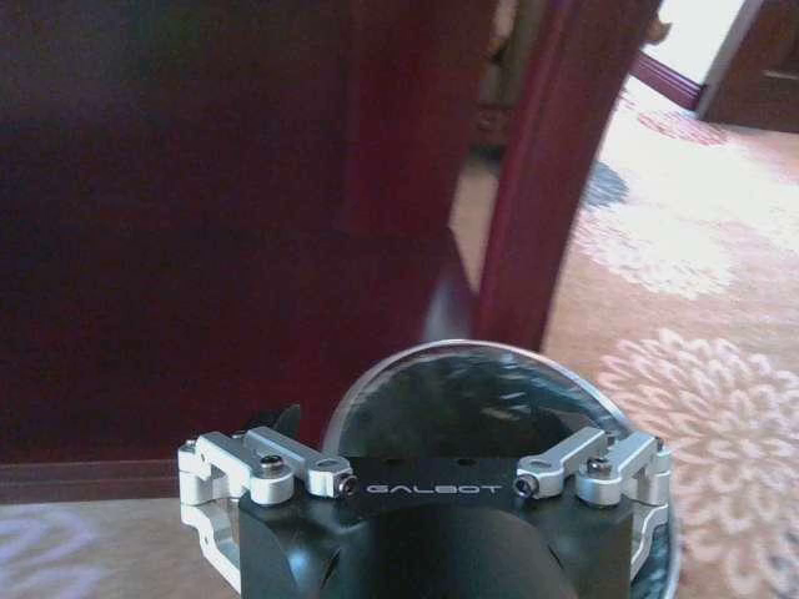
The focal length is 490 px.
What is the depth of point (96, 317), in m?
0.63
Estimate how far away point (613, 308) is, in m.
0.86
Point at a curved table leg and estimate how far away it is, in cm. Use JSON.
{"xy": [548, 162], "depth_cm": 37.7}
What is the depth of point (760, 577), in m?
0.53
